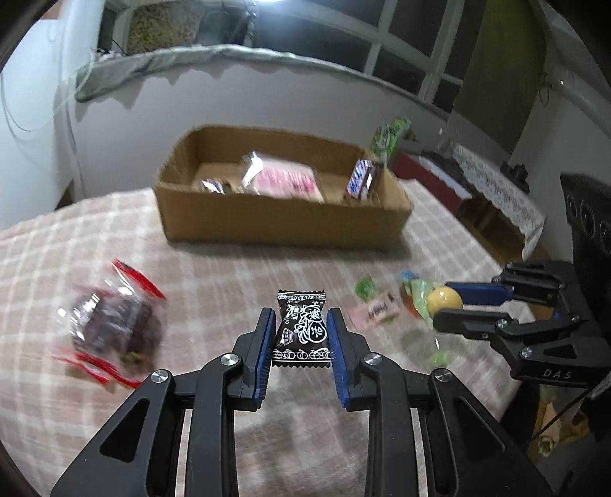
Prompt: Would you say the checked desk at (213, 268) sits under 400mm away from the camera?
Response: Yep.

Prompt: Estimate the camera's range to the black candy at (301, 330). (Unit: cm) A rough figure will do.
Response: 11cm.

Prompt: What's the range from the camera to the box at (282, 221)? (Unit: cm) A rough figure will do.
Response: 21cm.

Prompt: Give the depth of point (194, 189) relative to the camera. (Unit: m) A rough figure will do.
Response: 0.17m.

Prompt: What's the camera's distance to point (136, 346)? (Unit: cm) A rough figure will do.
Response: 12cm.

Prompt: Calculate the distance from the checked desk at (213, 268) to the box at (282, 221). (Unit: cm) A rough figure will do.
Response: 7cm.

